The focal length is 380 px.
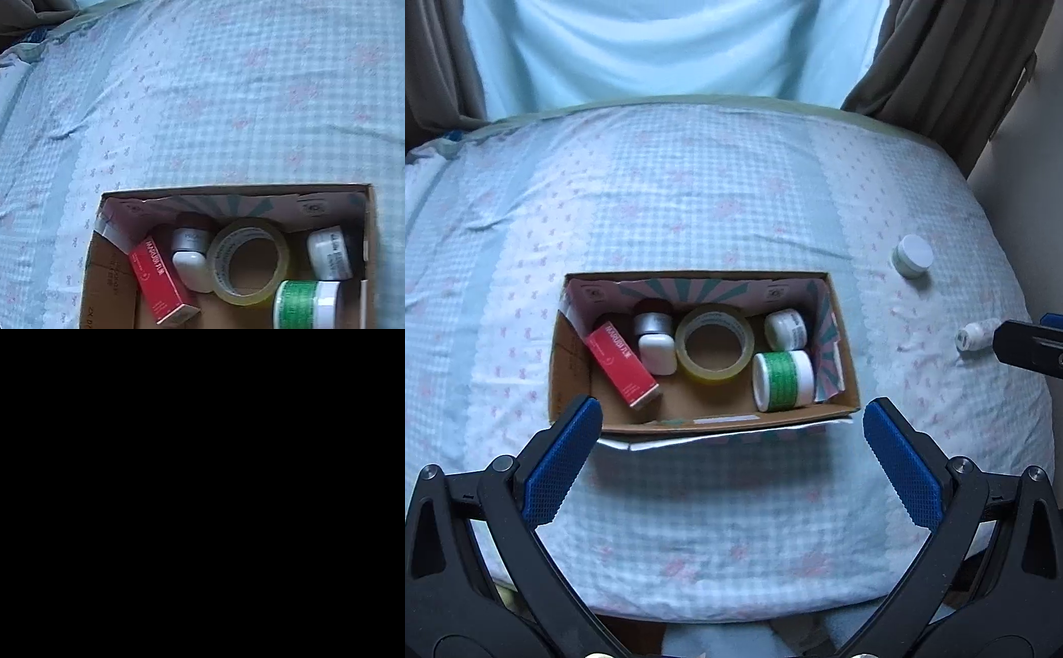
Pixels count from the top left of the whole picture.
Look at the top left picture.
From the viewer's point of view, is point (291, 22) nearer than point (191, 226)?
No

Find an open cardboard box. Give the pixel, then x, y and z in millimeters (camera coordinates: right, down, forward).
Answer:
[372, 271], at (130, 81, 258)

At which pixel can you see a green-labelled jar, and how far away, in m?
(308,315), 0.290 m

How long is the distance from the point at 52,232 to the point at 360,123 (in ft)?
1.678

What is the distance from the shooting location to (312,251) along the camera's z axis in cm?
33.2

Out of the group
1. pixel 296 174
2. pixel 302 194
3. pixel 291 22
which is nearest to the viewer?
pixel 302 194

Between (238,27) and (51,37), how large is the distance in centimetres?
62.7

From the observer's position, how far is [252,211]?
378mm

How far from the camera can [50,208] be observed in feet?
2.089

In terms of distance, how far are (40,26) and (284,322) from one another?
1.113 m

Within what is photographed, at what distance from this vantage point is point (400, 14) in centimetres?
46.6

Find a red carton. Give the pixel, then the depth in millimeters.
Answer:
(160,286), 404 millimeters

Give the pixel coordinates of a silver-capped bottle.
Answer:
(190, 251)

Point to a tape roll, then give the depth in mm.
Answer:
(247,261), 412 mm

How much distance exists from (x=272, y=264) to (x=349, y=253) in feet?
0.328

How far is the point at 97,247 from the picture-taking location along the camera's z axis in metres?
0.418

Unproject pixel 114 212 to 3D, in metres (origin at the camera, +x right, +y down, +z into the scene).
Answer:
(-0.108, 0.054, 0.444)

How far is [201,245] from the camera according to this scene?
40.6cm

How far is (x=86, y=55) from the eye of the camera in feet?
2.665

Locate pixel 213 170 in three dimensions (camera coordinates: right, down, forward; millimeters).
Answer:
(15, 8, 491)

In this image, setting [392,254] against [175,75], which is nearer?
[392,254]

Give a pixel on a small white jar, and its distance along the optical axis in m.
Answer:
(333, 251), 0.319 m

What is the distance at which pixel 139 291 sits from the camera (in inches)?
18.22
